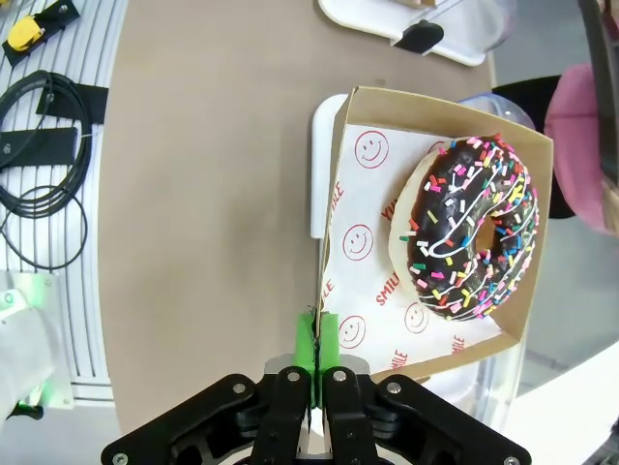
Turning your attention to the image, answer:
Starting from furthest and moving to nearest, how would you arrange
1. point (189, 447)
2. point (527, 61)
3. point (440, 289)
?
point (527, 61) > point (440, 289) > point (189, 447)

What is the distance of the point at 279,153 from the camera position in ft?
1.363

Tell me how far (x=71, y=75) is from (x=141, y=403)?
1.685 feet

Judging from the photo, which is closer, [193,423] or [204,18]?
[193,423]

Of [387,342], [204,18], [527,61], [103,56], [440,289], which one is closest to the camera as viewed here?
[440,289]

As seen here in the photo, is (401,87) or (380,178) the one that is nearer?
(380,178)

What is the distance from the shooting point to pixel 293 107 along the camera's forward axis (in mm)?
417

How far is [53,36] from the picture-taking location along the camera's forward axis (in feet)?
1.346

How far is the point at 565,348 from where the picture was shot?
1.435 metres

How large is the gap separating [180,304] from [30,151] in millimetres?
357

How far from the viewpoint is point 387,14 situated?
1.455ft

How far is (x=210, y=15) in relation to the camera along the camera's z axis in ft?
1.214

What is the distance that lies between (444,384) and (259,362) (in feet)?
1.047

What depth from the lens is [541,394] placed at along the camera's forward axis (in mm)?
703

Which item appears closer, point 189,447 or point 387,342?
point 189,447

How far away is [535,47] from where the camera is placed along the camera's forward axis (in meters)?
1.791

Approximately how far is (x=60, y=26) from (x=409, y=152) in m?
0.618

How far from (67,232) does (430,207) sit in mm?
528

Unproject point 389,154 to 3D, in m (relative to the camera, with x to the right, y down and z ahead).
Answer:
(0.042, -0.045, 0.178)

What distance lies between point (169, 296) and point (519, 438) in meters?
0.898

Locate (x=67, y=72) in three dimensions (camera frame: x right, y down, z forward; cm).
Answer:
(-40.0, -27.7, 43.0)

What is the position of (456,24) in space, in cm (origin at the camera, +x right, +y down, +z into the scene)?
(25.9, -37.8, 49.5)

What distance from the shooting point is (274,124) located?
0.411 metres
